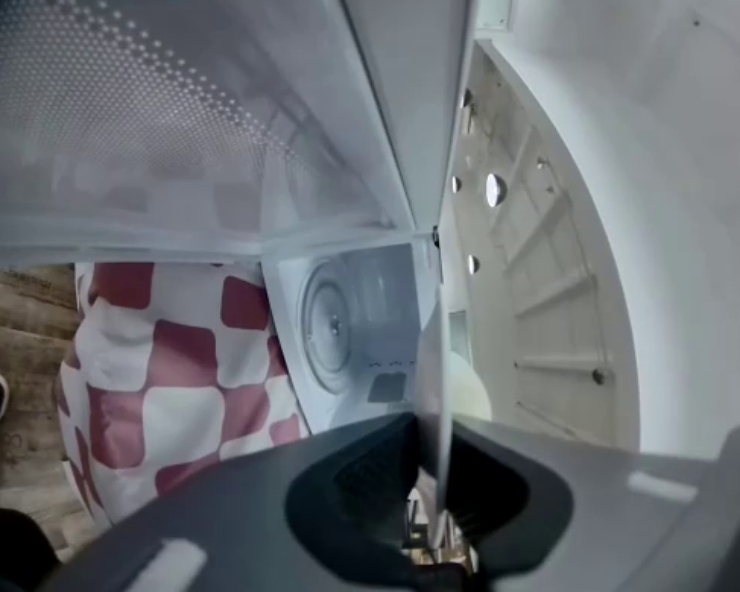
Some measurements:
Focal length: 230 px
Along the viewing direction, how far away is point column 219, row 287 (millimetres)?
263 millimetres
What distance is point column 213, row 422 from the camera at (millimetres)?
217 millimetres
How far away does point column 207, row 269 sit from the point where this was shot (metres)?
0.248 metres
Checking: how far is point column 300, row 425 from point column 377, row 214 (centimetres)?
36.5 centimetres
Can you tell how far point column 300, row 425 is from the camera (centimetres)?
36.4 centimetres
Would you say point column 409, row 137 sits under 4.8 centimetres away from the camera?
no
